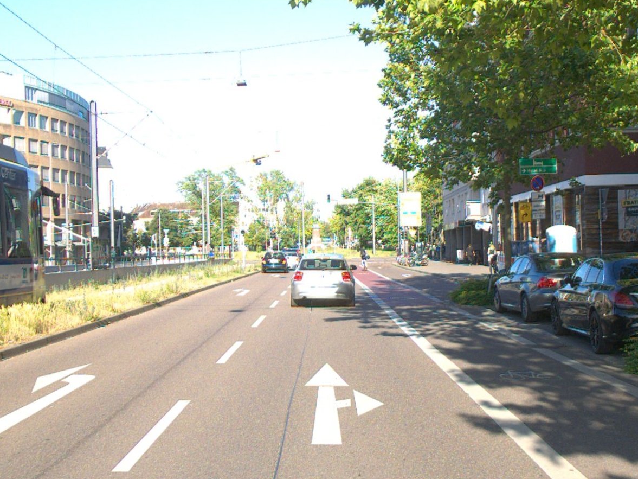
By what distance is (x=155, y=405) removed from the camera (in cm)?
856

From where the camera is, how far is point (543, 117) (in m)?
25.3

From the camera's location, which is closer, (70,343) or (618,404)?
(618,404)

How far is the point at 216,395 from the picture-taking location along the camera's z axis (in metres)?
9.13

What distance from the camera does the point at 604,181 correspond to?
38609mm

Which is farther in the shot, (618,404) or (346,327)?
(346,327)

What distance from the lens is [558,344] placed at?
14830 mm

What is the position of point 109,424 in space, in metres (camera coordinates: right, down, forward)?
(-1.82, 1.53, 7.65)

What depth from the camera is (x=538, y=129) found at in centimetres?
2599

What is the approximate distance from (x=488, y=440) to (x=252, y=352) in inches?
255

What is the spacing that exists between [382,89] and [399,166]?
226cm

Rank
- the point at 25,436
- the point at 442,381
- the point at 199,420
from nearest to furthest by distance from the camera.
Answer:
the point at 25,436 < the point at 199,420 < the point at 442,381

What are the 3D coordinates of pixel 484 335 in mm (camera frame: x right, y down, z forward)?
(3046, 1682, 15972)

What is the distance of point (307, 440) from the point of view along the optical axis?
7.08m

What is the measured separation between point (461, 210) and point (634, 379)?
67147 mm

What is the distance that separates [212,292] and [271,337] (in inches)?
604

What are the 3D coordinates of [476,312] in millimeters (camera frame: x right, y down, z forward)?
(3908, 1737, 21628)

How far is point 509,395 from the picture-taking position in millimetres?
9301

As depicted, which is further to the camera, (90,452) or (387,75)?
(387,75)

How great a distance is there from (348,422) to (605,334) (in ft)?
21.9

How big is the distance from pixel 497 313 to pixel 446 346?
25.0 ft

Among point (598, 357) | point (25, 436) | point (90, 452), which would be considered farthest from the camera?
point (598, 357)

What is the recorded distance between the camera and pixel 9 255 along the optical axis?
1595 centimetres
